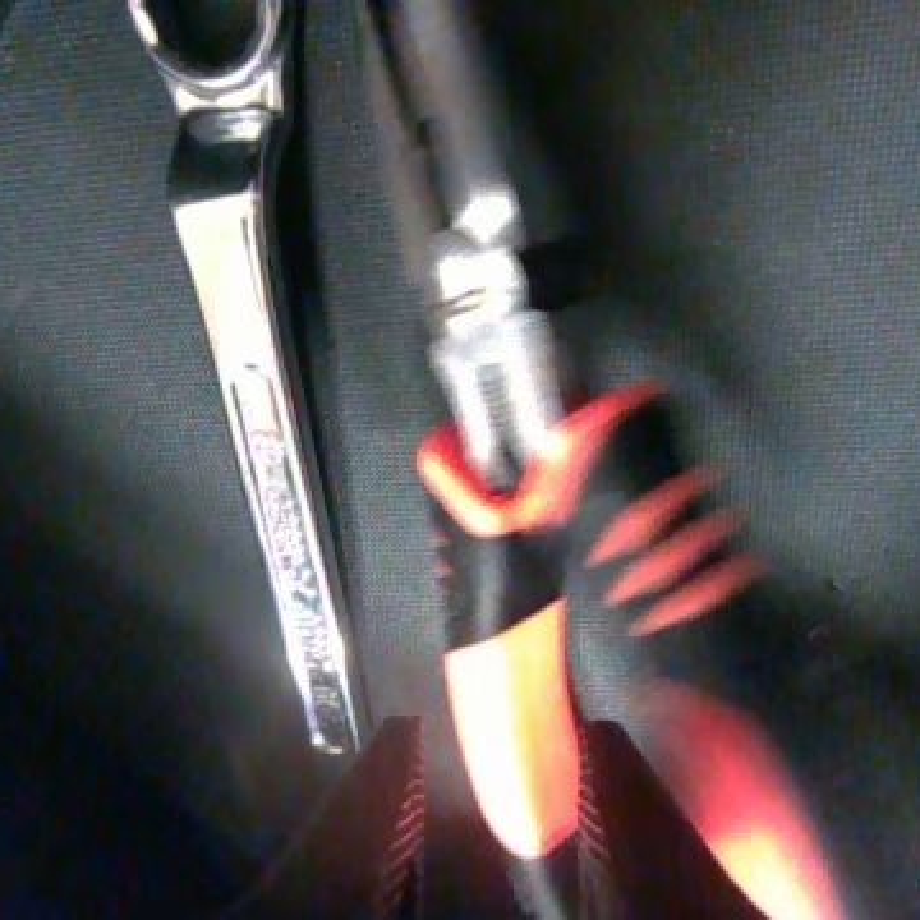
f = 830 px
From the end effector fingertips to the silver wrench it is 0.09 m.
